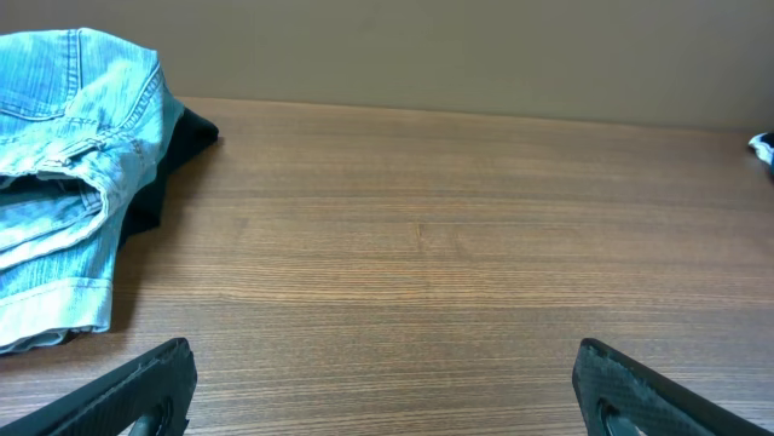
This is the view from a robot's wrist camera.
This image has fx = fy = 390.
Operator: Give me the side offset to the blue garment near [90, 108], measured from the fingertips. In centimeters, please. Round it.
Robot: 26 cm left
Operator: How far past the fingertips, in the pointing direction, is the blue garment near [90, 108], in centimeters? Round it.
Robot: 27 cm
